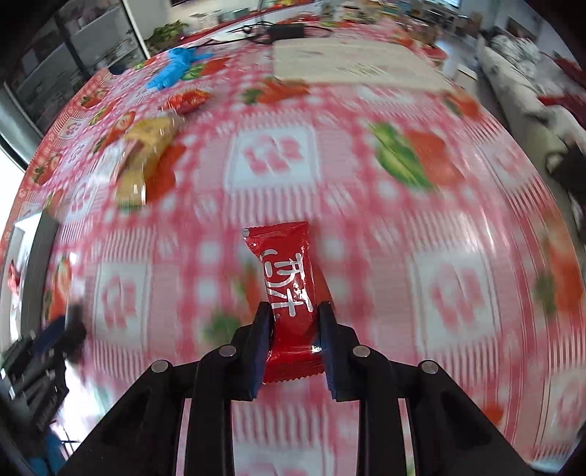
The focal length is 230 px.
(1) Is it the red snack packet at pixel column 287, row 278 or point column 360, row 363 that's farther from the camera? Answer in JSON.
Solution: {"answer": "red snack packet at pixel column 287, row 278"}
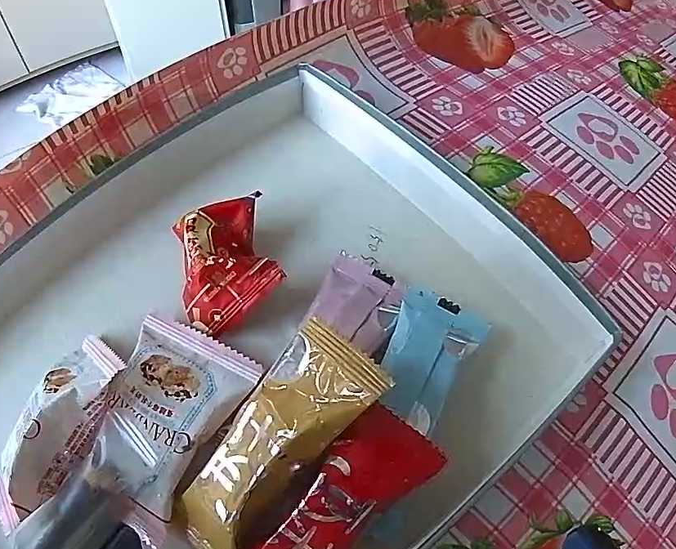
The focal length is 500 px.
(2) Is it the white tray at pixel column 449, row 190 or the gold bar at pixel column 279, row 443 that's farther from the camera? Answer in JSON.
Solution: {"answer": "white tray"}
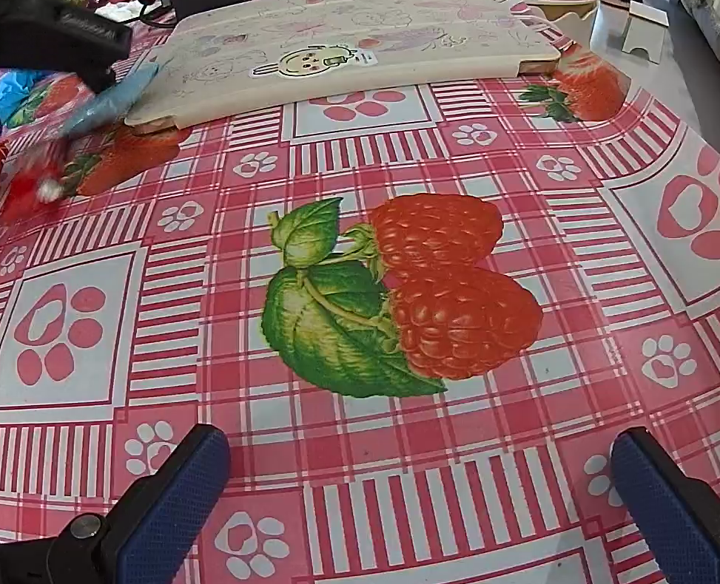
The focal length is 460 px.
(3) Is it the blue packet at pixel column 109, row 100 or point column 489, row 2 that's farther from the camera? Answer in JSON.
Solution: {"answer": "point column 489, row 2"}
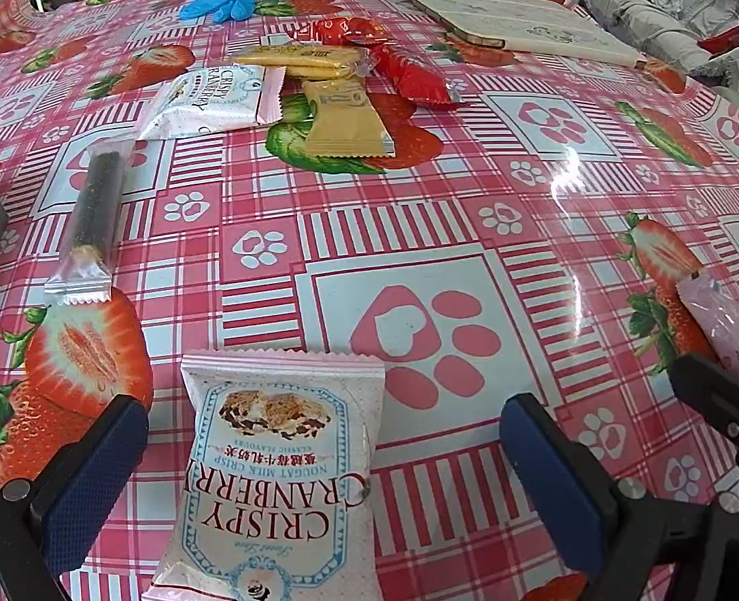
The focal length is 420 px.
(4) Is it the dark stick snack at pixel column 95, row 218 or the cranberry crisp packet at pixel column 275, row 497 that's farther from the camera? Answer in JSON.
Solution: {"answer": "dark stick snack"}
